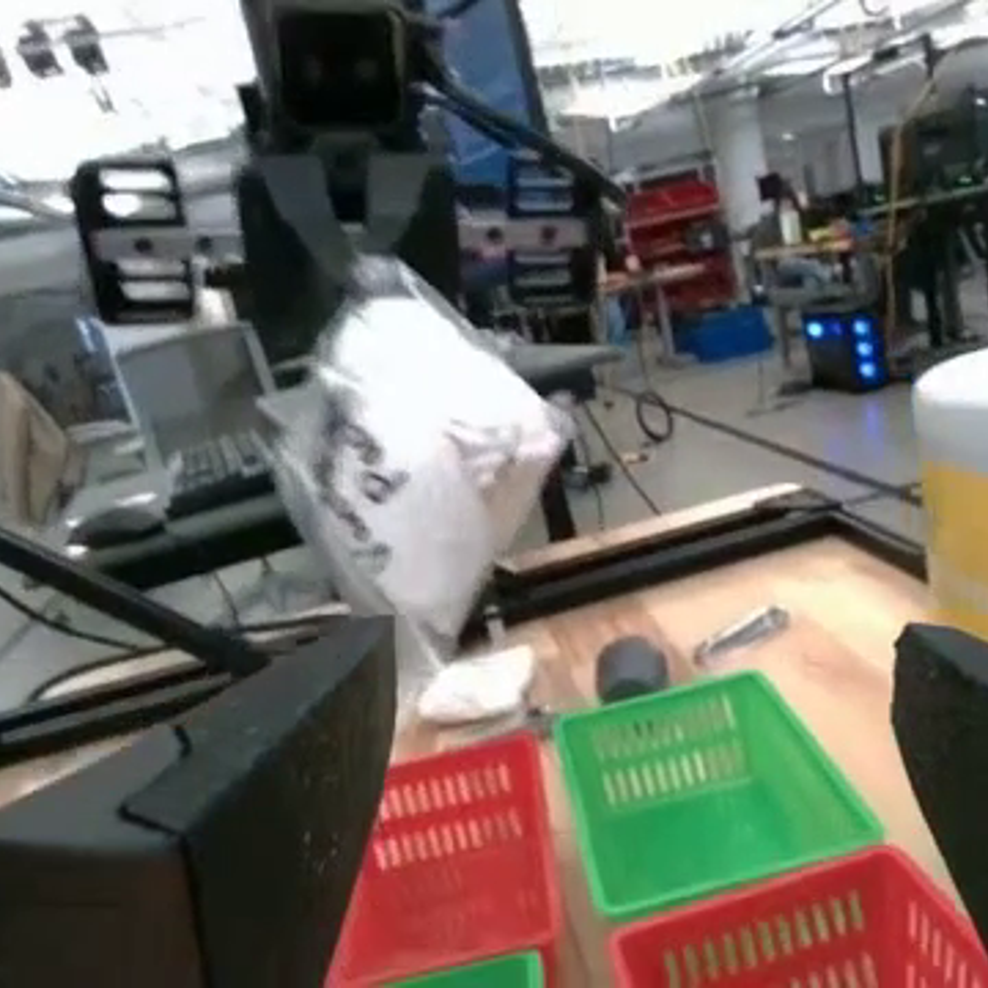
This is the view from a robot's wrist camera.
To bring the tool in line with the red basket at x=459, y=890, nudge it left.
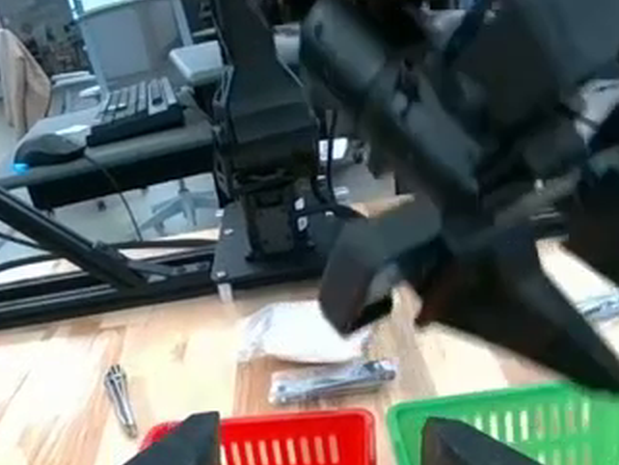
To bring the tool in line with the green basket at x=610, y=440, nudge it right.
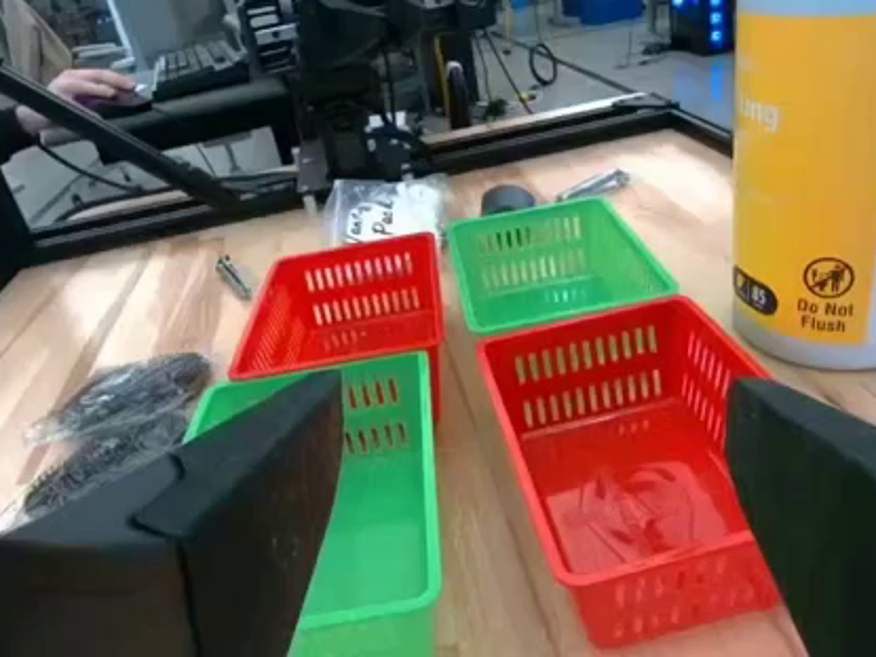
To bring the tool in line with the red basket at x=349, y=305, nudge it left.
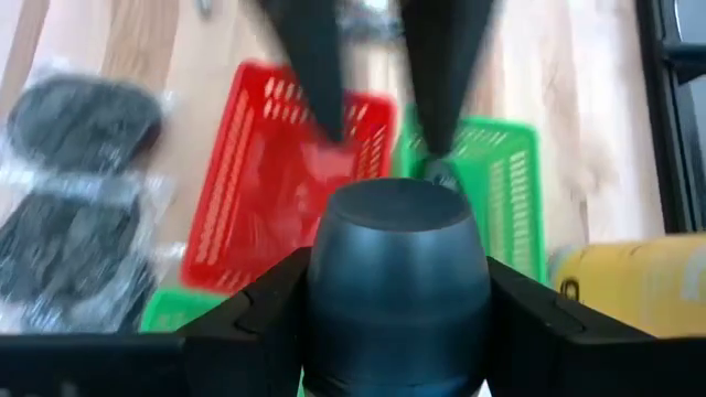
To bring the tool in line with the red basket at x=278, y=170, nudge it left.
